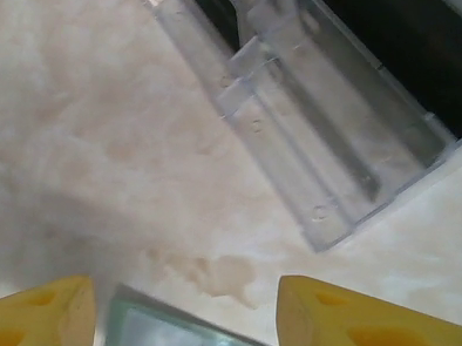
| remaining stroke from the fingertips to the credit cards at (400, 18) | 75 millimeters |
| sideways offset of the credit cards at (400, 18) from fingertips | Right 68 millimeters |
